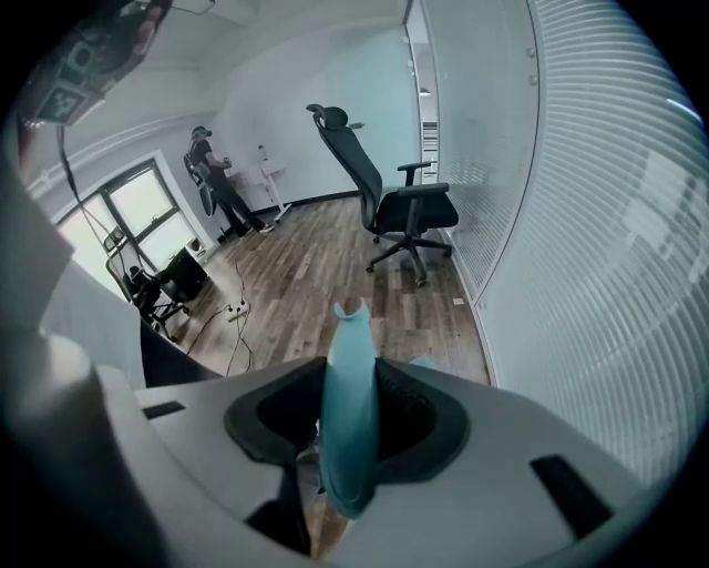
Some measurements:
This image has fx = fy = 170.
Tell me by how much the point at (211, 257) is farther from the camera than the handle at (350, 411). 2.13m
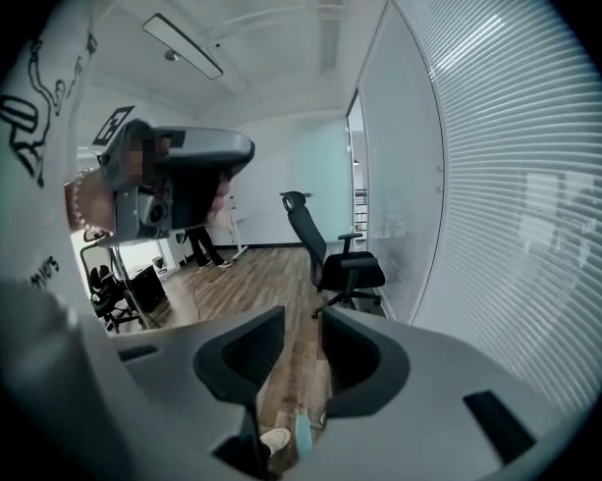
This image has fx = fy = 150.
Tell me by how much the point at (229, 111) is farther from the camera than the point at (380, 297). 0.93m
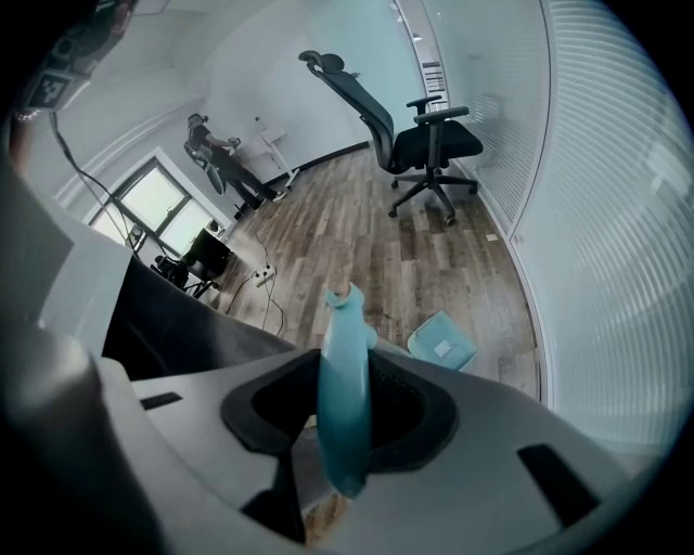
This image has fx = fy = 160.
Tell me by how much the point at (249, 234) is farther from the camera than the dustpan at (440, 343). 1.41m
